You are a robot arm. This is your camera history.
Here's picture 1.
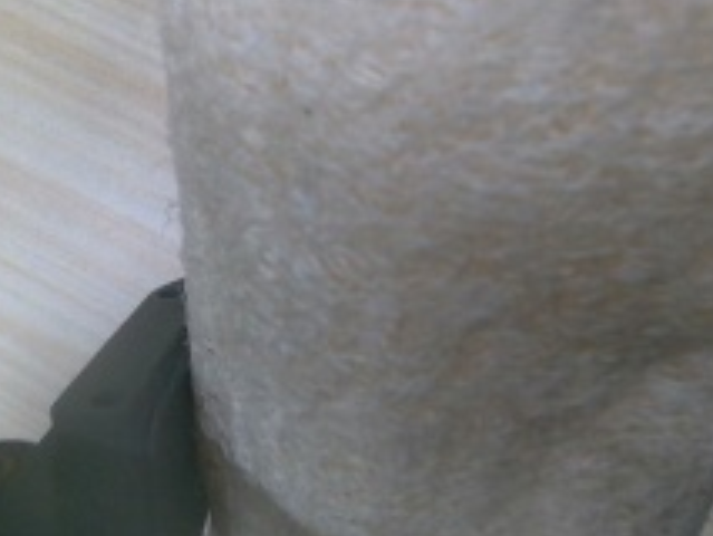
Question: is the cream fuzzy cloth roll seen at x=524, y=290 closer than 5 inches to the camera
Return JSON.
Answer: {"value": true}

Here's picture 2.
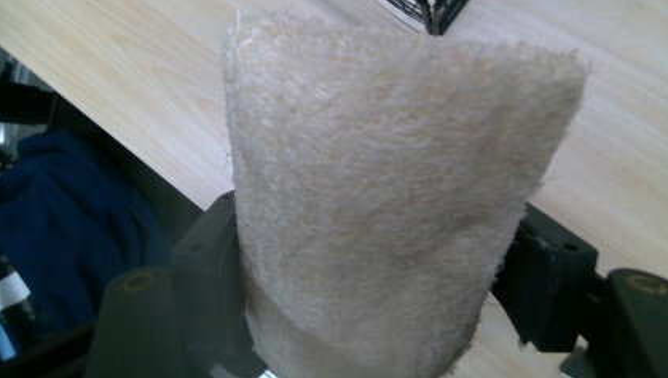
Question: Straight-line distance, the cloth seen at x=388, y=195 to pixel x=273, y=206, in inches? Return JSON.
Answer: {"value_in": 0.8}

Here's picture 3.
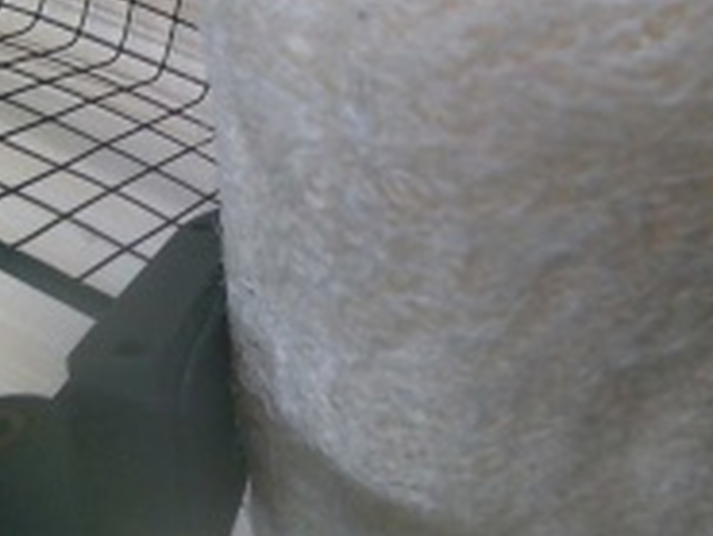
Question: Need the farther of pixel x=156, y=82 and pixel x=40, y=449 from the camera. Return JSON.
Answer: {"value": "pixel x=156, y=82"}

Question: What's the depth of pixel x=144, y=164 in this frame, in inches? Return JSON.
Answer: {"value_in": 9.1}

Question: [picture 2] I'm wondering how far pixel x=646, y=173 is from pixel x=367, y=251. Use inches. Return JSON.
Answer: {"value_in": 7.9}

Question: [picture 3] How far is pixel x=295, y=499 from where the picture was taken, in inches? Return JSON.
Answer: {"value_in": 3.1}

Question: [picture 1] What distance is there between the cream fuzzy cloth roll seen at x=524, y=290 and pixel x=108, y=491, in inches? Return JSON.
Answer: {"value_in": 1.7}

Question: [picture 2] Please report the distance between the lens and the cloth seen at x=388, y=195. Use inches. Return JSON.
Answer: {"value_in": 2.1}

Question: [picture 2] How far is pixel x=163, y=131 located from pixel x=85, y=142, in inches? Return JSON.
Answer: {"value_in": 6.4}

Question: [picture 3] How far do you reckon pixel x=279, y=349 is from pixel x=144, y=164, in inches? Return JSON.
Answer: {"value_in": 6.7}

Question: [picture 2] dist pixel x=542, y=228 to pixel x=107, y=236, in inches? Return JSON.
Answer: {"value_in": 15.0}

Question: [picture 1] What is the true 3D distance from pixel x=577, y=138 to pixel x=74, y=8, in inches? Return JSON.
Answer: {"value_in": 4.7}

